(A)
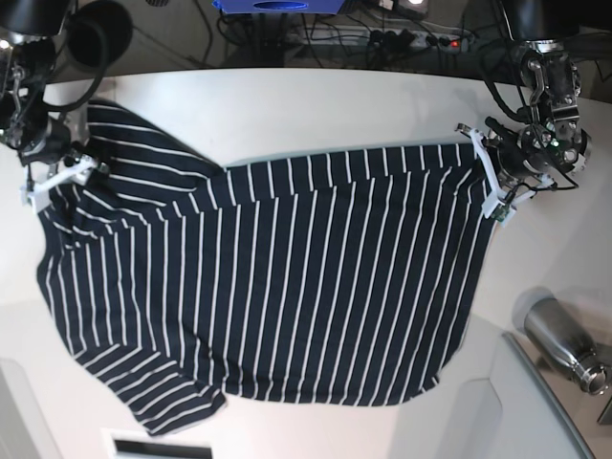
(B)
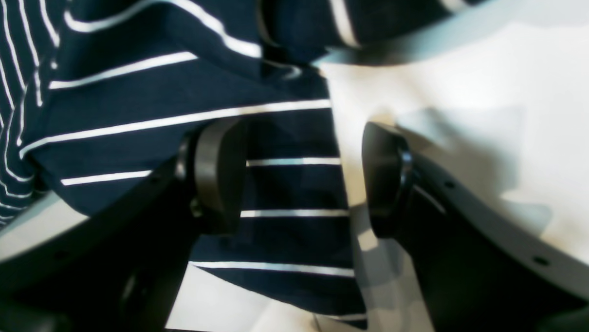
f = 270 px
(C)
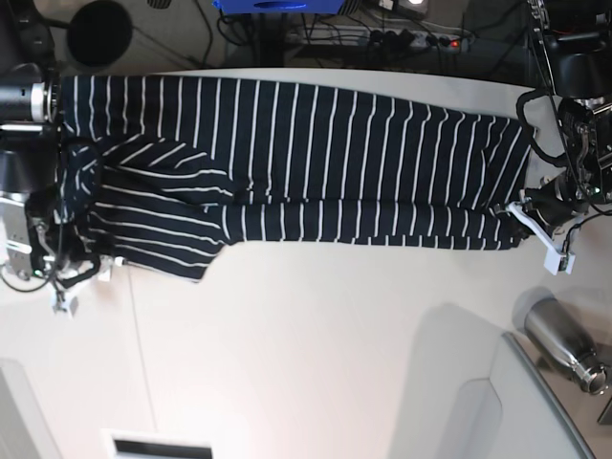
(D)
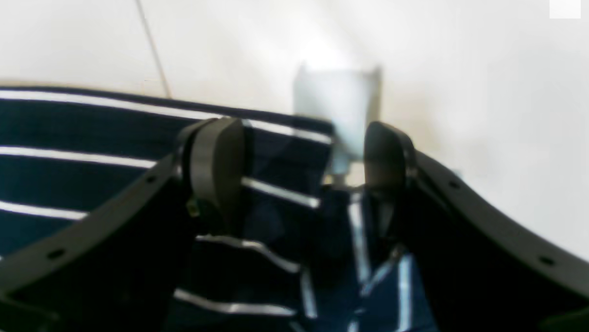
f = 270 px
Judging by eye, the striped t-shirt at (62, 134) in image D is 11.9 cm from the camera.
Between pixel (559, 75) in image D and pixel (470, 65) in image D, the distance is 3.6 cm.
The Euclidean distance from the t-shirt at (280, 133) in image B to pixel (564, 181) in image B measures 10.8 cm.
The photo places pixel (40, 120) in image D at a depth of 11.7 cm.
